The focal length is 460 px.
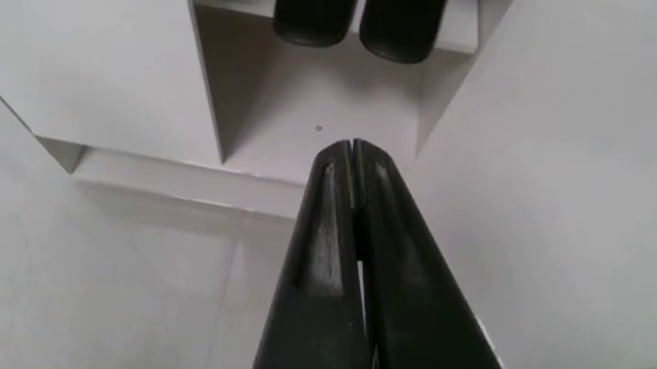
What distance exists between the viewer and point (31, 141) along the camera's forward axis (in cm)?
79.3

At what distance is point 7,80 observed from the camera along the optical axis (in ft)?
1.855

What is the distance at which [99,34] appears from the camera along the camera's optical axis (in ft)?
1.535

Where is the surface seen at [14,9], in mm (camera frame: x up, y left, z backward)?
(180, 321, -451)

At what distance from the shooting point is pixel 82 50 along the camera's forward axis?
49.4 cm

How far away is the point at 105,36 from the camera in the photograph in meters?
0.469

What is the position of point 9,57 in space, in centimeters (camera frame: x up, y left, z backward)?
(15.1, 37.9, -52.4)

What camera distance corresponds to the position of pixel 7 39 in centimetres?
49.6

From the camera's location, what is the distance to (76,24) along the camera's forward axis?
0.458 meters

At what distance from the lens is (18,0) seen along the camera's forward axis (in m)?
0.439

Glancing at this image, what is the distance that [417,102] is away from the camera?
683mm

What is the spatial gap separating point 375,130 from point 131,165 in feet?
1.434

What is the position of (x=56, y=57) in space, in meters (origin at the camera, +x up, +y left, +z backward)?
(0.147, 0.315, -0.514)
